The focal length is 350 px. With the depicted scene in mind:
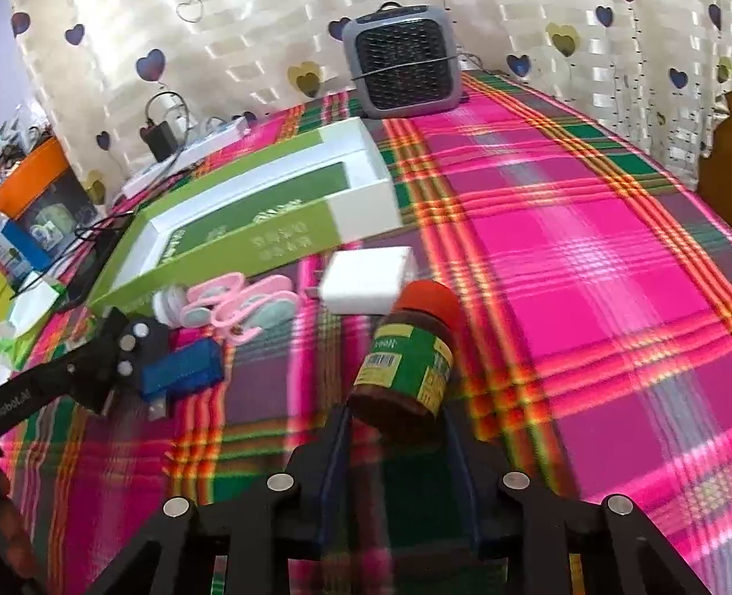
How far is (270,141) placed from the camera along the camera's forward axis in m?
0.438

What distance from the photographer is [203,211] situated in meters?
0.323

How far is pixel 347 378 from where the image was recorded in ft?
0.489

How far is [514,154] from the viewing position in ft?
0.813

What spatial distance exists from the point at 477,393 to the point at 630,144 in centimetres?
28.9

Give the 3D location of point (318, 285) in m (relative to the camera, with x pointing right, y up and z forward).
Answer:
(-0.027, 0.007, 0.197)

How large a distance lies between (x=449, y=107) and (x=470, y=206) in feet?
0.691

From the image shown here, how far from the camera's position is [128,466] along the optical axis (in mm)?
144

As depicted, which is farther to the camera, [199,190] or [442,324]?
[199,190]

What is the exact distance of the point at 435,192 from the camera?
23.1 cm

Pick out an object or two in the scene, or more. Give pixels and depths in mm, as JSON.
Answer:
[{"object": "red lid", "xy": [430, 301], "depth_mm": 131}]

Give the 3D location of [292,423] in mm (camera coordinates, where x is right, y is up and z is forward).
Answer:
(-32, -53, 141)

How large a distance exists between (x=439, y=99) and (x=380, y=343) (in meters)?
0.326

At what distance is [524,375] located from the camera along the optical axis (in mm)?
126

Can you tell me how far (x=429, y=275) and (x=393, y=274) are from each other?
28mm

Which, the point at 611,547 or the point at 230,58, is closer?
the point at 611,547

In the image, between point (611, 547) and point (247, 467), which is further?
point (247, 467)

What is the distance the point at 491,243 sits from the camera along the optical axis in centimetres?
18.3
